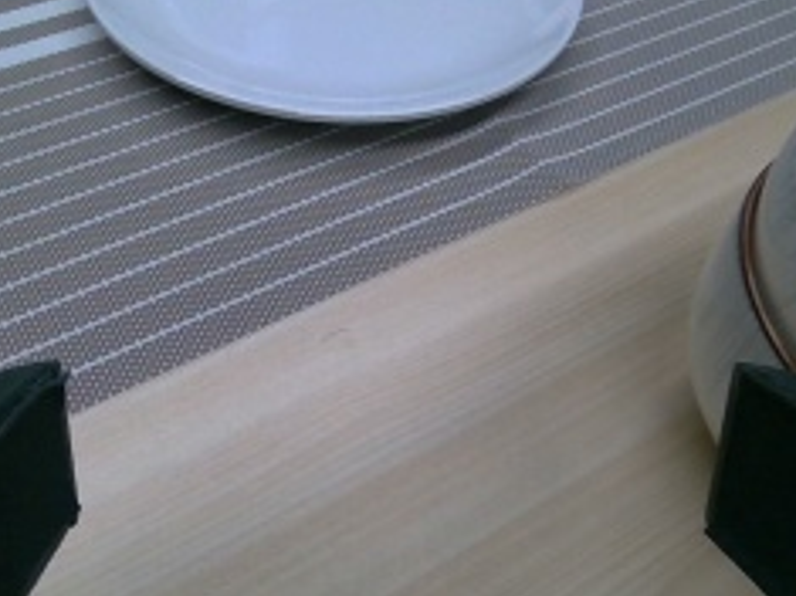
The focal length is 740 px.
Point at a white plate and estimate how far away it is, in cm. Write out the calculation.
Pixel: (306, 35)
Edges: (110, 37), (570, 37)
Span in pixels = 570 - 110 = 460 px
Real span ≈ 17.0 cm
Distance from the camera = focal length · real span / span in pixels = 740 · 17.0 / 460 = 27.3 cm
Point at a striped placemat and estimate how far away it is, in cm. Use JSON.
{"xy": [93, 221], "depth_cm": 23.8}
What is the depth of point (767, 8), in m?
0.326
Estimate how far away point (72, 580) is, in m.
0.178
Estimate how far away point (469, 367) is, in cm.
21.7
